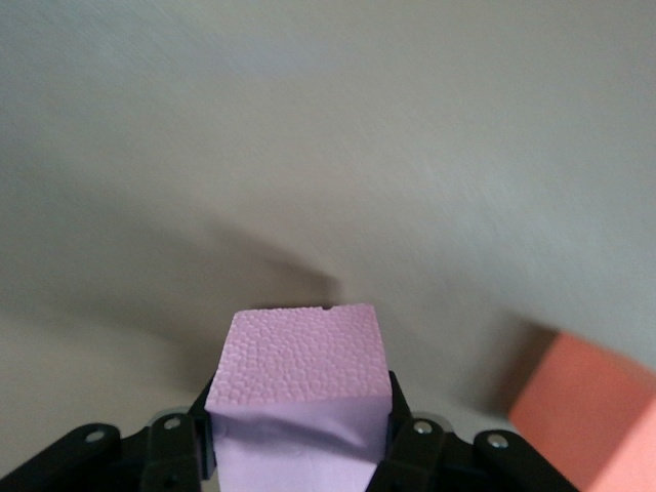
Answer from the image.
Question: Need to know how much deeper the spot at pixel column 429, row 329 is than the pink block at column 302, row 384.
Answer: 8.3 cm.

